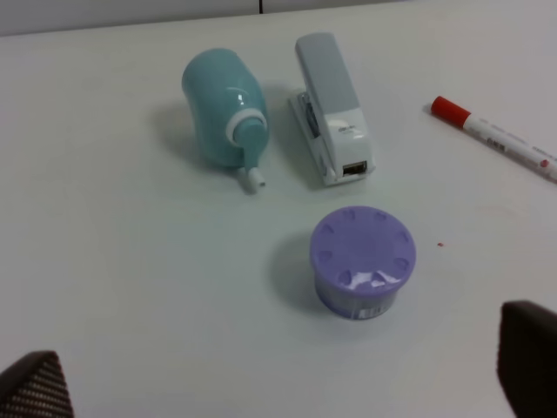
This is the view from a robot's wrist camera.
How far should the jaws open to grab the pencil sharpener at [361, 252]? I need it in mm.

The width of the pencil sharpener at [361, 252] is 69 mm.

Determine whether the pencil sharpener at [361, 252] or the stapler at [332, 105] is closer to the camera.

For the pencil sharpener at [361, 252] versus the stapler at [332, 105], closer to the camera is the pencil sharpener.

